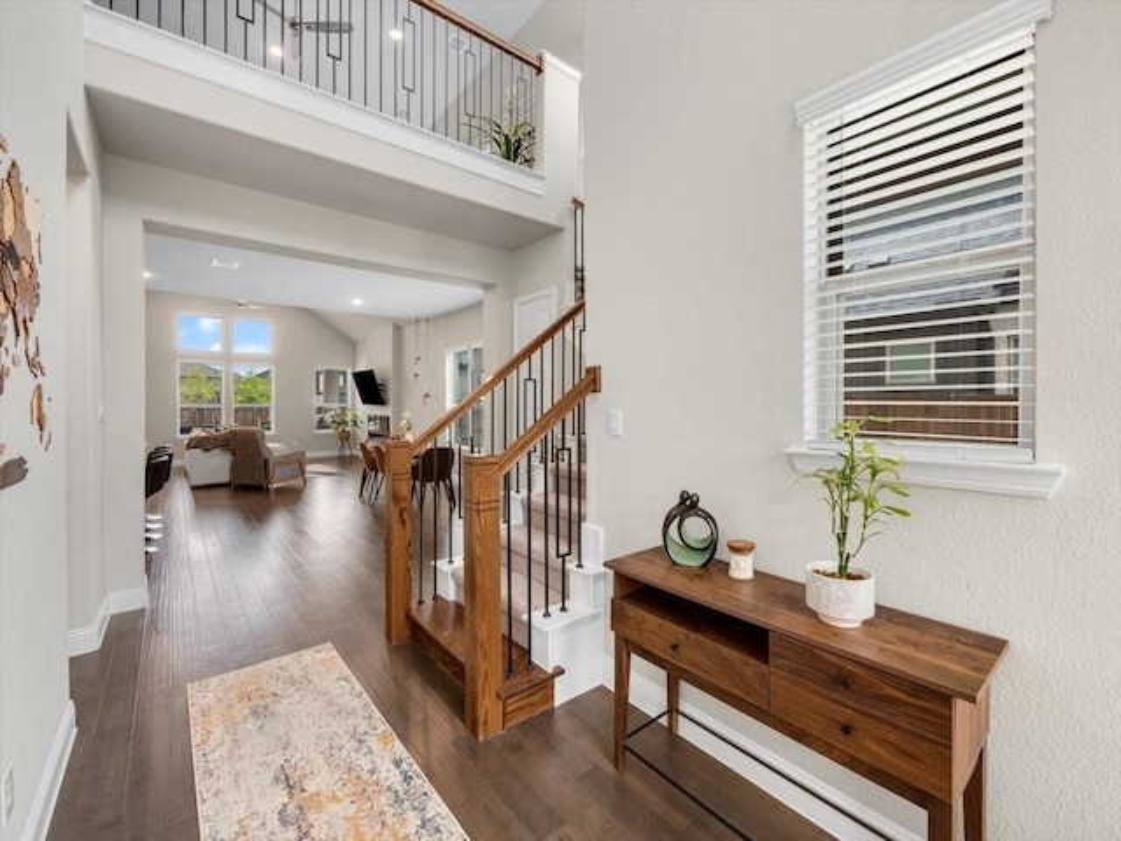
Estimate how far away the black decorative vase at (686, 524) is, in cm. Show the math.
Opposite edges: (687, 490), (687, 567)
True size ~ 30.5 cm
Size in the image = 567 - 490 = 77 px
Focal length ~ 480 px
Distance = focal length * true size / size in the image = 480 * 30.5 / 77 = 190.1 cm
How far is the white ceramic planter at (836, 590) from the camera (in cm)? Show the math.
Opposite edges: (805, 594), (875, 594)
True size ~ 19.3 cm
Size in the image = 875 - 805 = 70 px
Distance = focal length * true size / size in the image = 480 * 19.3 / 70 = 132.3 cm
